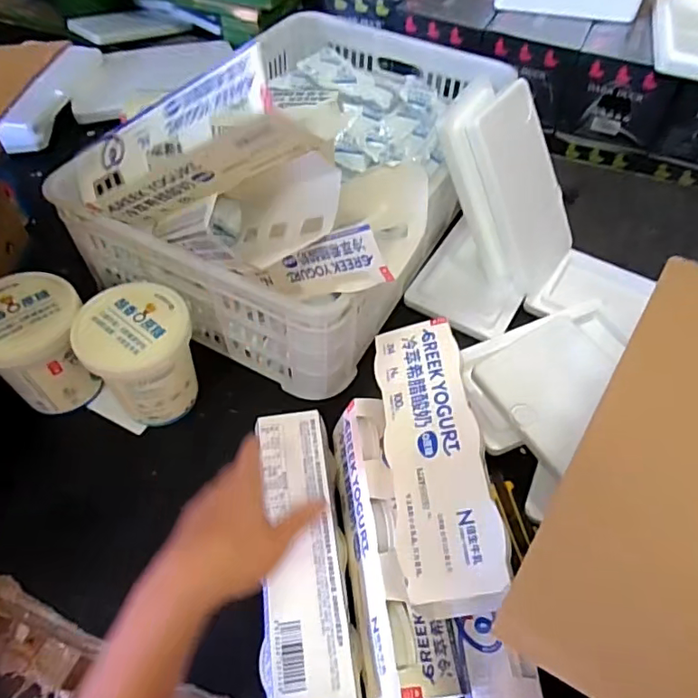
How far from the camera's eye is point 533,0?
107.0 centimetres

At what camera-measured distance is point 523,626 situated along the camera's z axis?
280 millimetres

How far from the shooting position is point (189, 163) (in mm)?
532

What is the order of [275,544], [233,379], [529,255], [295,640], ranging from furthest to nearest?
[529,255], [233,379], [295,640], [275,544]

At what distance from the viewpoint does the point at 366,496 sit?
509 millimetres

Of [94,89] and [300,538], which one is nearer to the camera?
[300,538]

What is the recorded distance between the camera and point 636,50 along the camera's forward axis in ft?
3.448

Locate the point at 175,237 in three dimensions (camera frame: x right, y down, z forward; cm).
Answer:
(-18.0, -11.6, 55.5)

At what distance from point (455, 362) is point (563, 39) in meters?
0.859

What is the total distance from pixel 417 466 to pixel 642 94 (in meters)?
0.942

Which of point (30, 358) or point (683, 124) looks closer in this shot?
point (30, 358)

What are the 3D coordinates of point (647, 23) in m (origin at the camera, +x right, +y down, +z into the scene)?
(0.607, -0.661, 1.084)

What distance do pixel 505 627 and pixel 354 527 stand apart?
0.829 feet

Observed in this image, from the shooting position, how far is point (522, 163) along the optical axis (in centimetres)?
70.3

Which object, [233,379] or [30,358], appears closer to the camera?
[30,358]

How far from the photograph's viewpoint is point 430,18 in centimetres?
107.1

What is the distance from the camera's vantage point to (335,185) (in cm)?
50.3

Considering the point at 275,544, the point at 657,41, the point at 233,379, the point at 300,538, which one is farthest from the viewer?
the point at 657,41

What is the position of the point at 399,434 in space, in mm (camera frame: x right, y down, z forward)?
(47, 80, 500)

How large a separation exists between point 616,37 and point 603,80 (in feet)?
0.383

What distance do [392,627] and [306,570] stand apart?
9.2 centimetres

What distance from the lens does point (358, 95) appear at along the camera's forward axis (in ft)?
2.691

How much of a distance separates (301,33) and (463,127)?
17.39 inches
